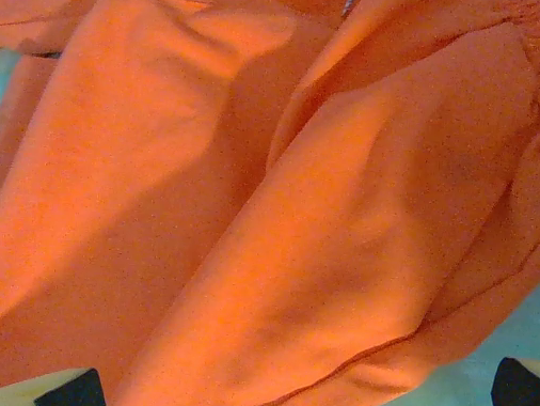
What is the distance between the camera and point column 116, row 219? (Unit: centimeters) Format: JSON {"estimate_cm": 25.2}
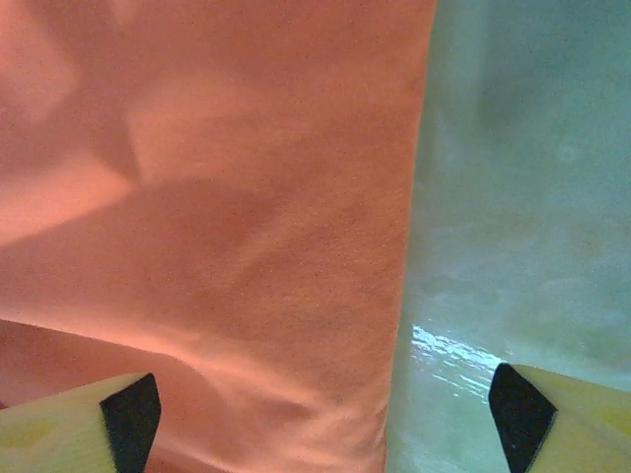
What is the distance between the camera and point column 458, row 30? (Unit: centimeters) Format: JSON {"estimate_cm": 9.1}
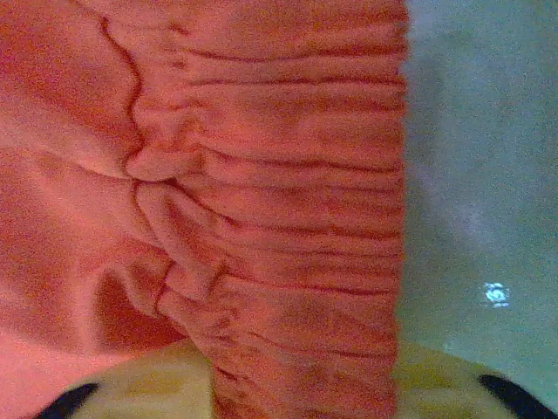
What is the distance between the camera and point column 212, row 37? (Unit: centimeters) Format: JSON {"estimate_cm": 6.8}
